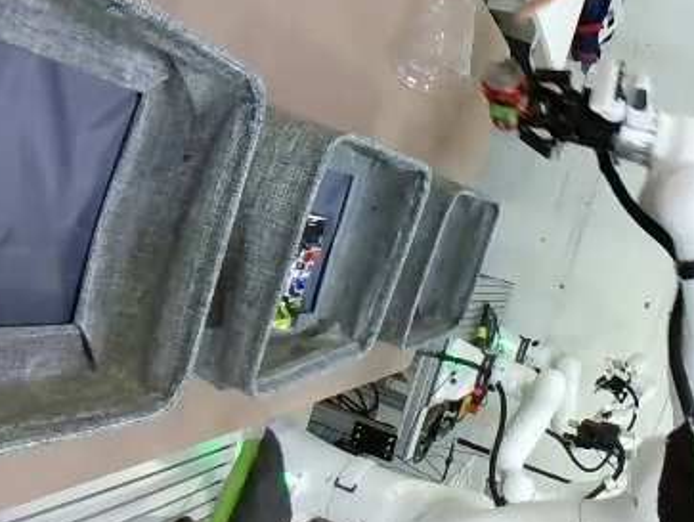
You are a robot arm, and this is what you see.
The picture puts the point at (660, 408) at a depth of 3509 millimeters.
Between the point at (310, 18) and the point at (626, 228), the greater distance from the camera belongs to the point at (626, 228).
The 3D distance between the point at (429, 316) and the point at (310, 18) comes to 647 millimeters.
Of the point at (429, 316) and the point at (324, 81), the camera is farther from the point at (429, 316).
